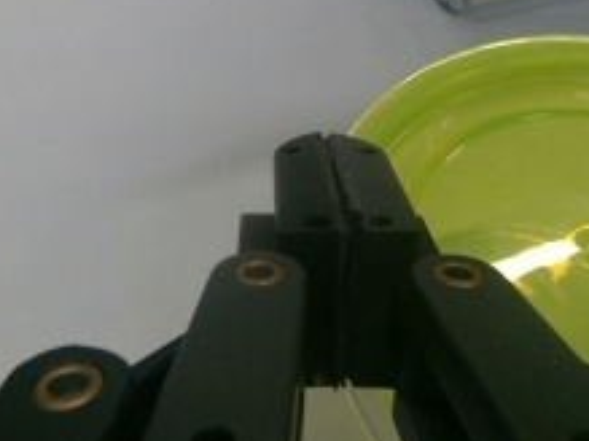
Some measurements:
### Compute the norm of the vector from the spot at pixel (130, 57) to the spot at pixel (388, 431). Measure in inches.
6.1

### As seen in the photo, which lies farther from the camera: the spot at pixel (130, 57) or the spot at pixel (388, 431)?
spot at pixel (130, 57)

### Check whether the distance from the camera to the spot at pixel (350, 28) is below 3.5 inches.
No

### Estimate the distance from the camera to the spot at pixel (162, 52). Measure in inches.
8.4

### How much farther off is the spot at pixel (264, 92) than the spot at pixel (98, 211) in inches?
1.1

### Distance of the spot at pixel (68, 278) from the lens in inches?
6.5

### Straight-line distance, the spot at pixel (68, 278) to the spot at pixel (98, 211) in inches?
0.9

